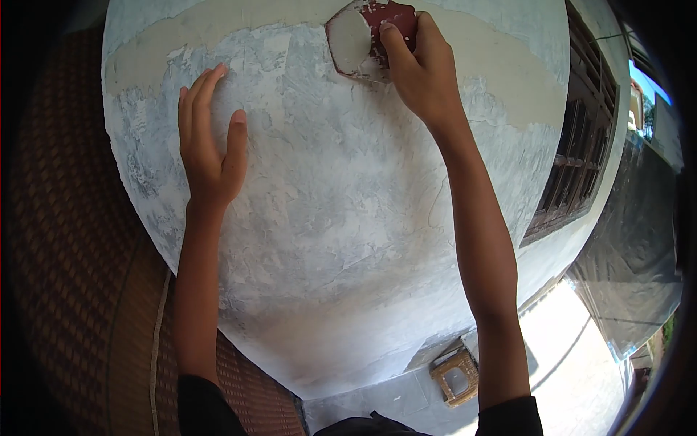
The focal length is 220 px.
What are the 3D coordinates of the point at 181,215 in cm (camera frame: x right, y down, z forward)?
(-23.4, -1.1, 24.9)

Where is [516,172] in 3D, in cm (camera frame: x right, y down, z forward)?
(36.2, -11.0, 37.1)

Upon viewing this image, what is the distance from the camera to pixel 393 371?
1112 mm

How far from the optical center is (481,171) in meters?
0.19

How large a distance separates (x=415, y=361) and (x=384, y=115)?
1335 mm

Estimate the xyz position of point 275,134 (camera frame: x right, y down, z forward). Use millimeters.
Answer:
(-83, -101, 230)

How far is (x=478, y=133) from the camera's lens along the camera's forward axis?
0.29 m

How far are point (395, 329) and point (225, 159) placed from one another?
0.68m

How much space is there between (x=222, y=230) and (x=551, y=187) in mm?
958

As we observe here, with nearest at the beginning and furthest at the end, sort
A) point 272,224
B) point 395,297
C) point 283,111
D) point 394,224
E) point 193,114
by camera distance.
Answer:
point 193,114, point 283,111, point 272,224, point 394,224, point 395,297

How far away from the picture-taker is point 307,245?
34.3 centimetres

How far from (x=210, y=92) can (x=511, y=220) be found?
2.119 feet

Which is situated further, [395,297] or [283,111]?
[395,297]

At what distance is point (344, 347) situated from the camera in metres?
0.64

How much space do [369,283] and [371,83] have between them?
361 millimetres

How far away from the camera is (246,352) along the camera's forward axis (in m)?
0.53

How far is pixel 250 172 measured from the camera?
0.25m

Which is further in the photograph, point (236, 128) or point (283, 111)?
point (283, 111)

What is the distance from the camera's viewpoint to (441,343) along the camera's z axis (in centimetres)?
100.1

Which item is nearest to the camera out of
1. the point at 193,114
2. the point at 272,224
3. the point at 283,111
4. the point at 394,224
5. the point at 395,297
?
the point at 193,114

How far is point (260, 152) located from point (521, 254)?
0.85 meters

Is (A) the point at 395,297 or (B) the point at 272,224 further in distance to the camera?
(A) the point at 395,297

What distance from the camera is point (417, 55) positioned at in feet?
0.47
